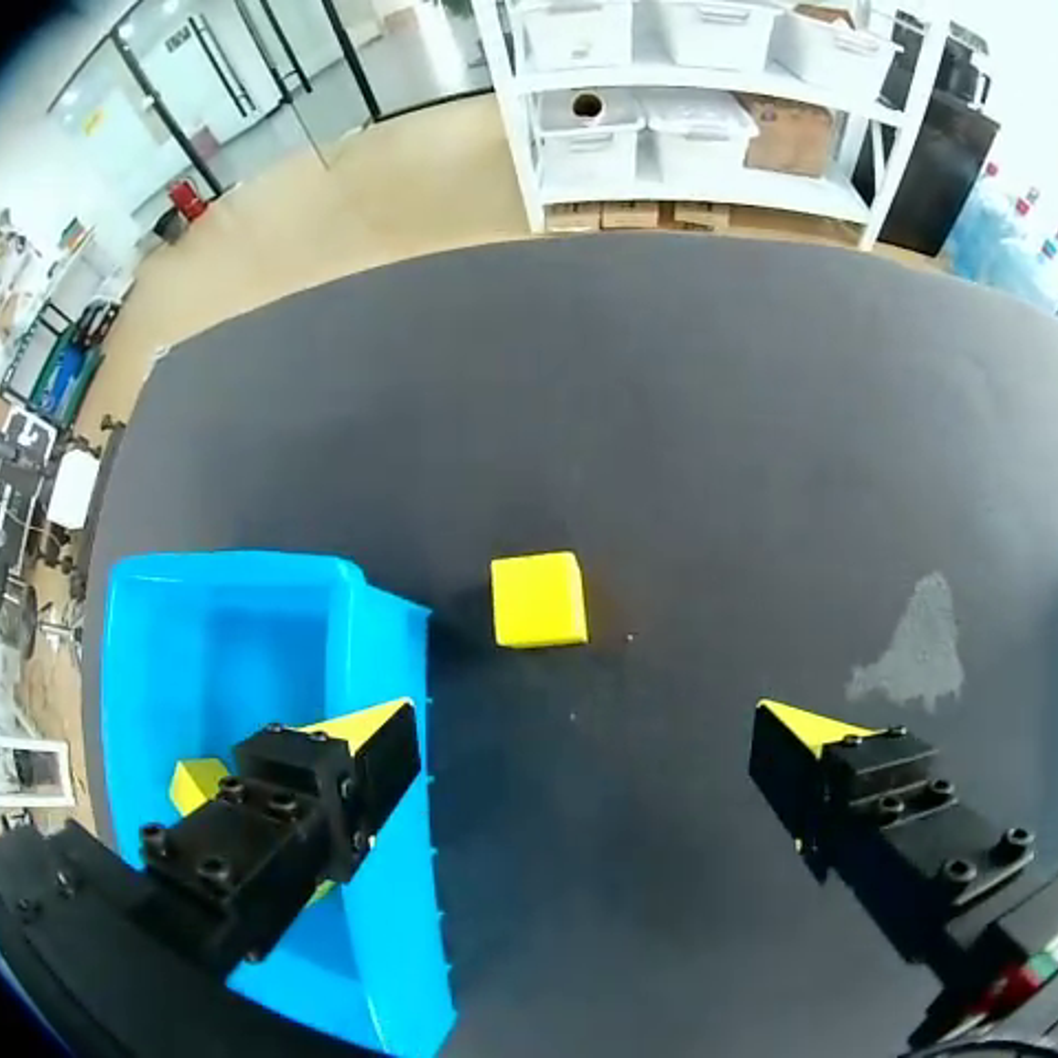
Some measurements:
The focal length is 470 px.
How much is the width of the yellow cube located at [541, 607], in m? Probably around 0.031 metres.
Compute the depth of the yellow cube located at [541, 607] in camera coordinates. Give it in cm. About 15.9 centimetres.
